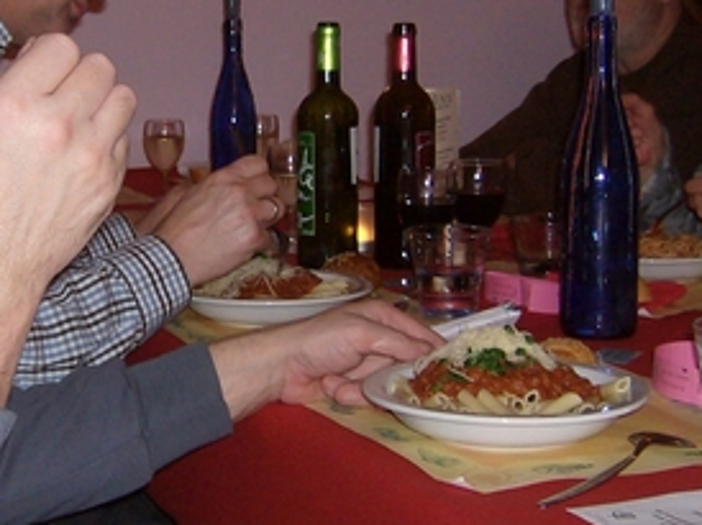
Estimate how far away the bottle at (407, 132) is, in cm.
198.1
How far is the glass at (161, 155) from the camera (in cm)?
244.0
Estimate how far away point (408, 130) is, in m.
1.94
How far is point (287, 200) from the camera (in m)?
2.03
